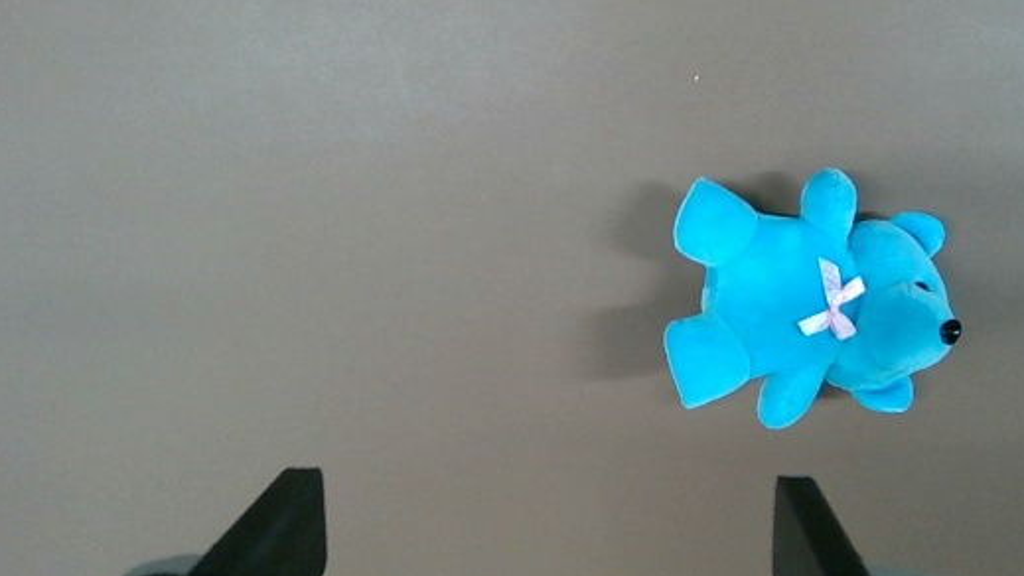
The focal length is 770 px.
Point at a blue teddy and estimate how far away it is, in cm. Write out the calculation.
Pixel: (813, 298)
Edges: (701, 307), (943, 285)
Size in pixels = √((943 - 701)² + (307 - 285)²) = 243 px
Physical size ≈ 15.6 cm
Distance from the camera = focal length × physical size / size in pixels = 770 × 15.6 / 243 = 49.4 cm
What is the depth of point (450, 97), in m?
0.534
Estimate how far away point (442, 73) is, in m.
0.531
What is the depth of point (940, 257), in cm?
53.9
